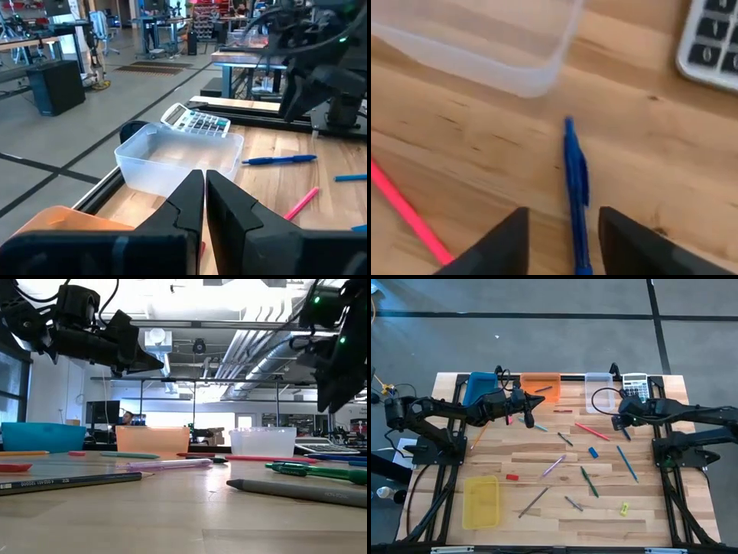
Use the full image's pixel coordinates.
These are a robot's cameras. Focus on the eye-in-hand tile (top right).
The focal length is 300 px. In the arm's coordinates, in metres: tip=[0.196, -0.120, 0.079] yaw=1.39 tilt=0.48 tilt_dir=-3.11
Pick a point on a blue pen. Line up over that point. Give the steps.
Blue pen: pixel (579, 220)
Spot straight below the gripper: (570, 209)
Offset right in the picture ~ 0.005 m
Offset up in the picture ~ -0.006 m
Picture right, in the arm's axes = (cos(yaw), sin(yaw)) = (cos(1.39), sin(1.39)) = (0.180, 0.984)
Picture up, in the arm's axes = (-sin(yaw), cos(yaw)) = (-0.984, 0.180)
Move = offset right * picture right + offset up * picture up = 0.005 * (0.180, 0.984) + (-0.006) * (-0.984, 0.180) = (0.007, 0.004) m
Target = tip + move = (0.196, -0.120) + (0.007, 0.004) = (0.203, -0.116) m
Distance to move = sqrt(0.007**2 + 0.004**2) = 0.008 m
Lined up before moving (within 0.02 m)? 0.008 < 0.02, so yes
